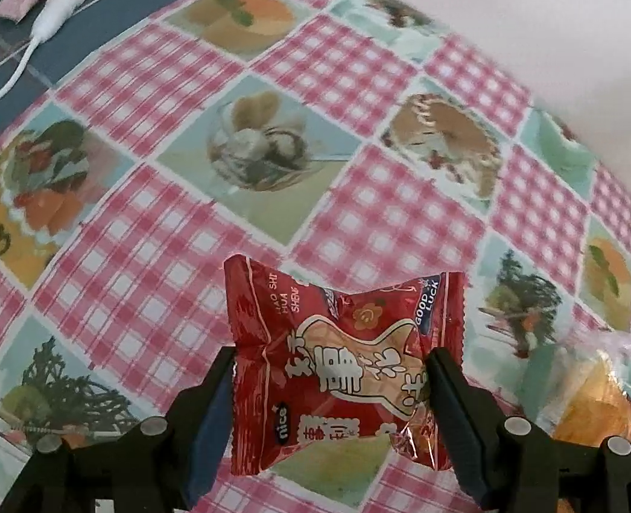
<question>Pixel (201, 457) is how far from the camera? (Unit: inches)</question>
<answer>2.8</answer>
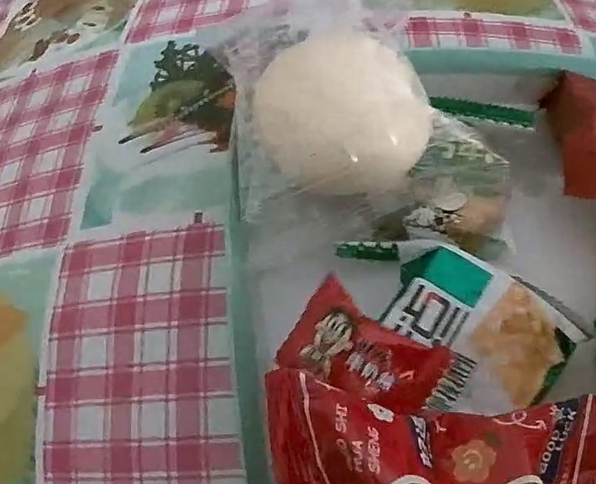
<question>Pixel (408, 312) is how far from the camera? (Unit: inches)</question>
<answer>5.4</answer>
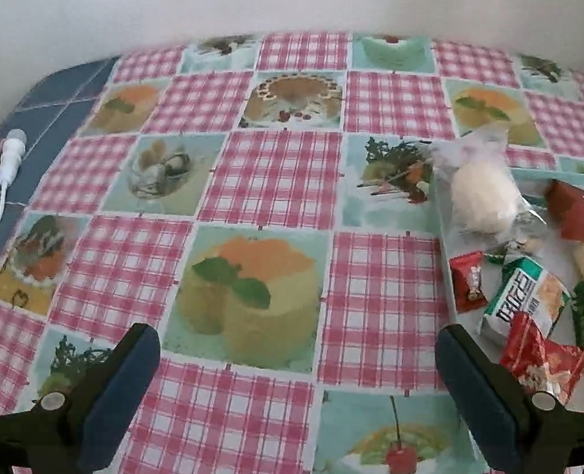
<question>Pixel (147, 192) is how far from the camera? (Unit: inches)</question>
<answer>13.3</answer>
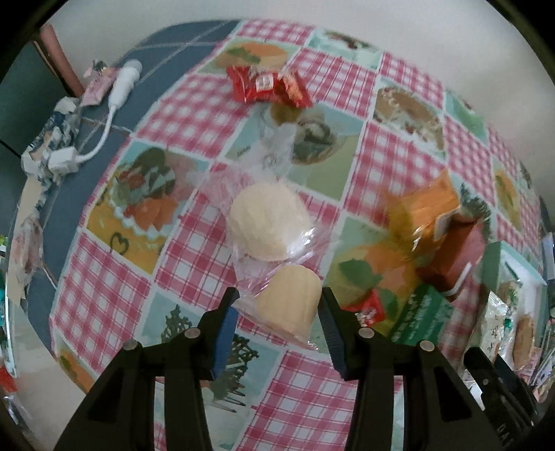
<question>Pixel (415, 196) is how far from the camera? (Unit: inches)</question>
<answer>5.6</answer>
